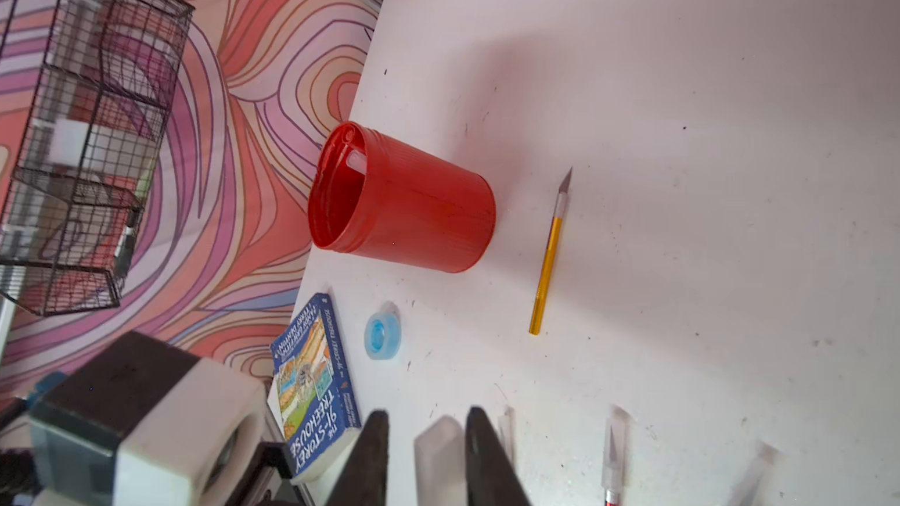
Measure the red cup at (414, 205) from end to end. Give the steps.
True span: about 17.8 cm
Endpoints: (315, 179), (493, 227)
Span in pixels = sqrt((493 - 315)^2 + (227 - 179)^2) = 184 px
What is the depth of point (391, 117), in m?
0.587
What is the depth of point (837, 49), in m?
0.228
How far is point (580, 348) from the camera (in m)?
0.301
